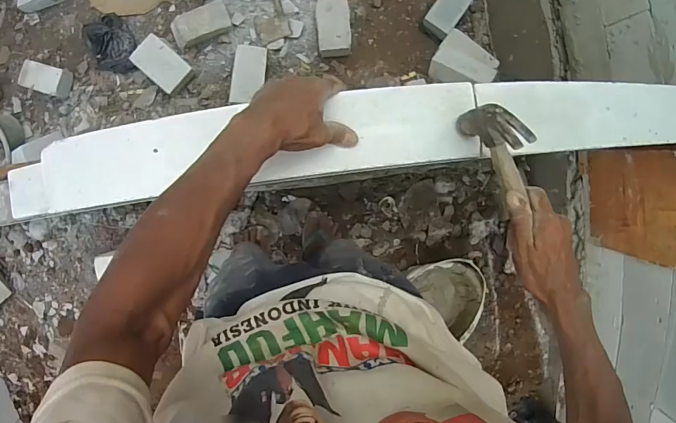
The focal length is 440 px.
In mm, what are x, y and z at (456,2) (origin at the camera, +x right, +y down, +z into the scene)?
(414, -727, 1352)

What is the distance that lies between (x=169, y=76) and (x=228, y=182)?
109.2 cm

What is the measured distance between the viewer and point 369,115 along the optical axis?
52.5 cm

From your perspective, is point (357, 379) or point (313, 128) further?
point (313, 128)

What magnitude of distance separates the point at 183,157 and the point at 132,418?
1.197 ft

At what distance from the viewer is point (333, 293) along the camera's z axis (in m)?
0.418

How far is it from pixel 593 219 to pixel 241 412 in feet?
3.952

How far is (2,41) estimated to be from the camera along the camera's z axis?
1250 millimetres

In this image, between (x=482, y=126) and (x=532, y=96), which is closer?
(x=482, y=126)

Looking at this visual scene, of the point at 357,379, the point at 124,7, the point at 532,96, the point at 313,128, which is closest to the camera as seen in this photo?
the point at 357,379

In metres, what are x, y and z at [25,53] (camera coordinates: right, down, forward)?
(-1.179, -0.613, 1.254)

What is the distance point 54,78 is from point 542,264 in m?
1.479

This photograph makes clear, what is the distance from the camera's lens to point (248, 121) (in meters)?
0.415

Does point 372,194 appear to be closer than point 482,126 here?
No

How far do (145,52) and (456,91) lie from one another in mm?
1092

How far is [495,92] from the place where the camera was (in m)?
0.536

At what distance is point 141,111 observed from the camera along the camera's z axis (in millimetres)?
1376

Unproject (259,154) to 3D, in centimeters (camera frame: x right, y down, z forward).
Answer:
(-7.3, -5.4, 39.9)

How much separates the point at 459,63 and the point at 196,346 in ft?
3.888

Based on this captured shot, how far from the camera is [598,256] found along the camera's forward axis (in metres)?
1.133

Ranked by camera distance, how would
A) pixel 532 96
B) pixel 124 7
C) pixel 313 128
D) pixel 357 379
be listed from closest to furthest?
1. pixel 357 379
2. pixel 313 128
3. pixel 532 96
4. pixel 124 7

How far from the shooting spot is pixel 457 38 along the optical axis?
4.399ft

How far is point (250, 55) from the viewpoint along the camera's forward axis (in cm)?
131.2
